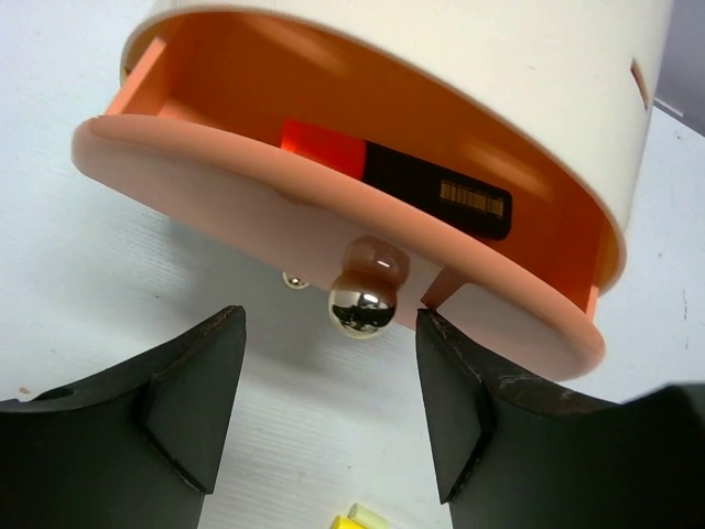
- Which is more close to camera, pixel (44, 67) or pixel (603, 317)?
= pixel (44, 67)
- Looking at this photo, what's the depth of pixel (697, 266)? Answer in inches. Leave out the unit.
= 19.5
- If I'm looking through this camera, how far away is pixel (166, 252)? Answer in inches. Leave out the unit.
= 12.8
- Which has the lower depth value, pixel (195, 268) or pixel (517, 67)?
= pixel (517, 67)
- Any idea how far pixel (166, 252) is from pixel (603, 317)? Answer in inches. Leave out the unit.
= 16.6
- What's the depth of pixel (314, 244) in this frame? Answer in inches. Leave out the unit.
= 5.5
